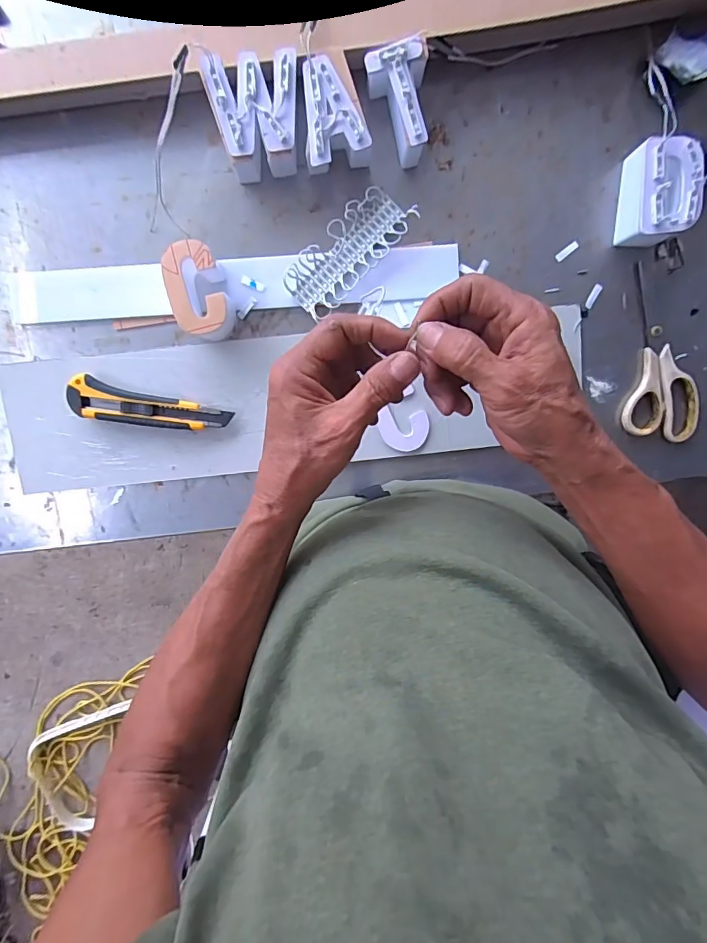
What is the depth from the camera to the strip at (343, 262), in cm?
46.6
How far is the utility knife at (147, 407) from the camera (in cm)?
47.9
